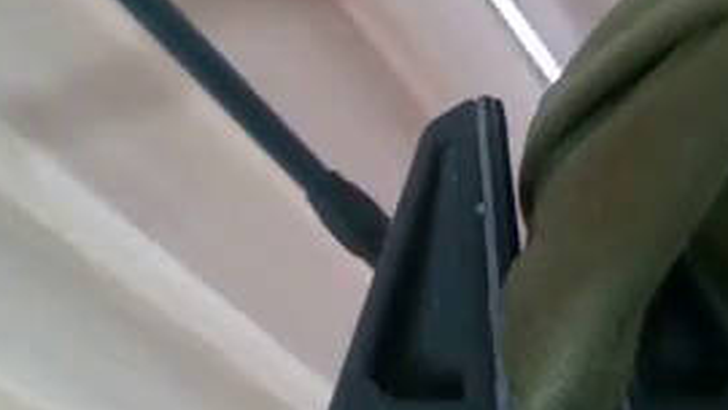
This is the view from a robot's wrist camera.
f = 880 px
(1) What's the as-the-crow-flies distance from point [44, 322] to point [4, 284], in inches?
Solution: about 2.3 in
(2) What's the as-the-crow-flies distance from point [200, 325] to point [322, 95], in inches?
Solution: about 12.5 in
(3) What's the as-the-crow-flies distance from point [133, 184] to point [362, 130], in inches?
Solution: about 8.2 in
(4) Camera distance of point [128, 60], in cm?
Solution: about 75.2 cm
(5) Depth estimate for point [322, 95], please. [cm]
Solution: about 77.1 cm
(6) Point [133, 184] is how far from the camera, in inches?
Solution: about 31.4 in
